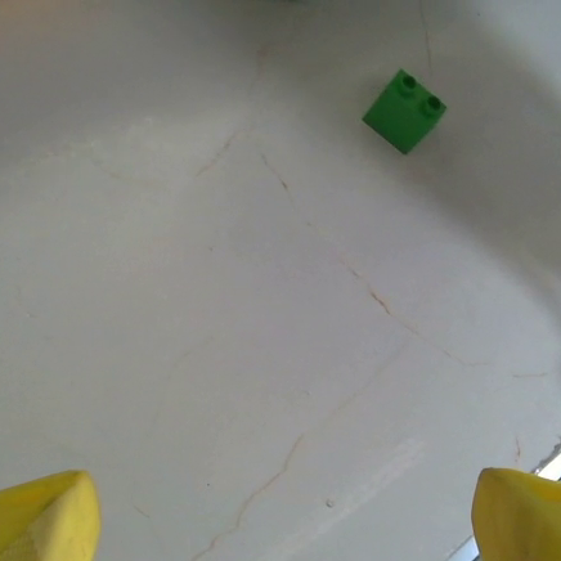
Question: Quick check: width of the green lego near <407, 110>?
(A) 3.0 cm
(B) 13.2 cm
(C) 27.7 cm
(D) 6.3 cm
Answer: (A)

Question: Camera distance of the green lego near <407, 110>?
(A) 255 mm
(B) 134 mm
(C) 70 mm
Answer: (A)

